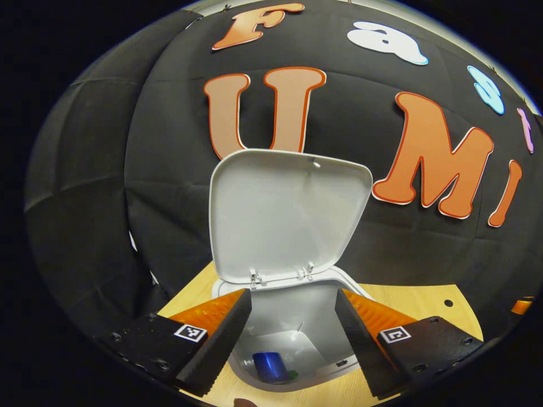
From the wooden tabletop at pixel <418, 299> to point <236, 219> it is 677mm.
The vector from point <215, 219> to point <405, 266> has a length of 601mm.
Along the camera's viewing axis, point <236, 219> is 184mm out.
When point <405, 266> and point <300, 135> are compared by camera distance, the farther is point <405, 266>.
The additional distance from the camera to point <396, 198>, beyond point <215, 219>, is 194mm.
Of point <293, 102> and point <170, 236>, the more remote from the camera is point <170, 236>.
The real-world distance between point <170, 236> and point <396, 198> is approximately 728mm.
